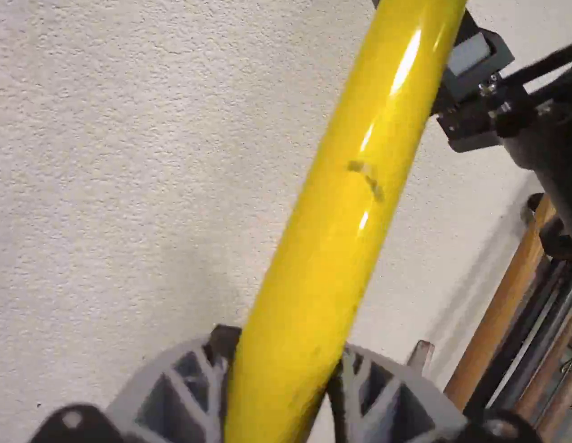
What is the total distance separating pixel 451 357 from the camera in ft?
2.223

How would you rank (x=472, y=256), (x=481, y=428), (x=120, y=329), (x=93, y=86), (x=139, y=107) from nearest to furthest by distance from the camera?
(x=481, y=428) → (x=93, y=86) → (x=139, y=107) → (x=120, y=329) → (x=472, y=256)

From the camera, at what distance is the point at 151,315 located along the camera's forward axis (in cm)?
34.0

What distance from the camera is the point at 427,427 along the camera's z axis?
8.3 centimetres

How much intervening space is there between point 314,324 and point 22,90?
23.3 centimetres

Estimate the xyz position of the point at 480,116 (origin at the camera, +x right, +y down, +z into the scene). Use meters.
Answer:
(0.074, -0.039, 0.160)

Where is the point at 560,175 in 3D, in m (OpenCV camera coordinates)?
(0.082, -0.014, 0.124)

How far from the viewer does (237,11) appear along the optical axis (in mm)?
298

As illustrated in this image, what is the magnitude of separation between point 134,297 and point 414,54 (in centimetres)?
27.9

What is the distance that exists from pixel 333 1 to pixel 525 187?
0.463 metres

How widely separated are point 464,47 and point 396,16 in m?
0.061

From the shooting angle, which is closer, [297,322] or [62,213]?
[297,322]

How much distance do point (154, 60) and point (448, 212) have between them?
0.401 m

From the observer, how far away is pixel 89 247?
294 millimetres

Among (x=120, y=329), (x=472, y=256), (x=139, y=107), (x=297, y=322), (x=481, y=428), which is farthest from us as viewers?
(x=472, y=256)

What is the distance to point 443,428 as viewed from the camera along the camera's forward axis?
80 mm

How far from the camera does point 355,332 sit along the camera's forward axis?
1.663 ft

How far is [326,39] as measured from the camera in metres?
0.348

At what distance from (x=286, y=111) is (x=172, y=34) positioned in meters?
0.109

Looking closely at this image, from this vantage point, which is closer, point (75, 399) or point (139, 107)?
point (139, 107)

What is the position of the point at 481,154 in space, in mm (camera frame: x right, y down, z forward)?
(249, -85, 539)

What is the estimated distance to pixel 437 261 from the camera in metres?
0.562

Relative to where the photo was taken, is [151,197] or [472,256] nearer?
[151,197]
